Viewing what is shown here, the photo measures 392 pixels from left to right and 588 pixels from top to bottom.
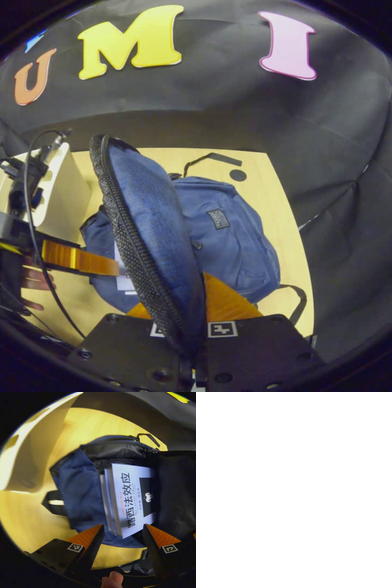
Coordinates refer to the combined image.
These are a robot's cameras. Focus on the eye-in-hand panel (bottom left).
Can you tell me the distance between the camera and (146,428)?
0.995 ft

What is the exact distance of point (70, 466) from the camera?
204 millimetres

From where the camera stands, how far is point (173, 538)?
55mm

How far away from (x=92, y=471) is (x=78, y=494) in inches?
2.87

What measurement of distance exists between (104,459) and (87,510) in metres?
0.159

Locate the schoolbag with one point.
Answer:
[79, 487]

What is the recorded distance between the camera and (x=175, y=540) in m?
0.050

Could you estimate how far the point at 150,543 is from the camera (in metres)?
0.072

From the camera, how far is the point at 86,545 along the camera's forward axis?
0.075m

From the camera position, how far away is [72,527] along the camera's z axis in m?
0.215

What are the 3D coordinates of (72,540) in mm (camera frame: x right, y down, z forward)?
(-37, 66, 84)

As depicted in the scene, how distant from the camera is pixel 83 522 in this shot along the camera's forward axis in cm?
21.7

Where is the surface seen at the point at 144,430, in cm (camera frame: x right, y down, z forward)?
(22.0, -38.5, 31.8)

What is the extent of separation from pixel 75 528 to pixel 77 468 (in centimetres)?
17.6

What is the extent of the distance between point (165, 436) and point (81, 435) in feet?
1.392
